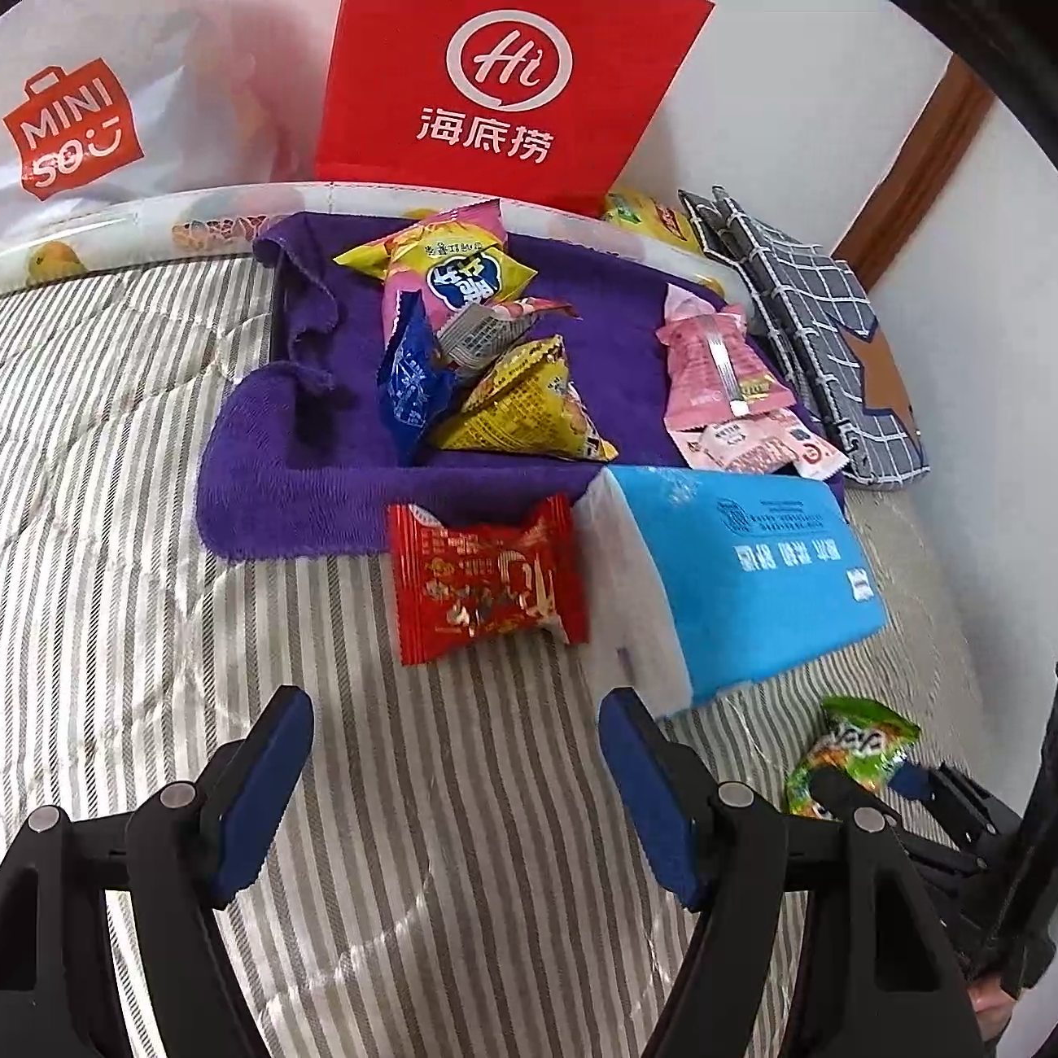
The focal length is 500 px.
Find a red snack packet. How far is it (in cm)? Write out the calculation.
Position in the image: (475, 582)
Edges: (395, 586), (576, 563)
Size in the image = sqrt((576 - 395)^2 + (586 - 563)^2) = 182 px
Actual size ≈ 6.6 cm
Depth = focal length * actual size / size in the image = 500 * 6.6 / 182 = 18.1 cm
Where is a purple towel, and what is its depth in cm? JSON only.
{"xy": [299, 461], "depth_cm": 16.4}
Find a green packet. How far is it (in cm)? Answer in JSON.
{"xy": [869, 740], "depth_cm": 18.3}
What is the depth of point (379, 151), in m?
0.26
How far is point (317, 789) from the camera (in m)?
0.15
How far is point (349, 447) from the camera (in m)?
0.20
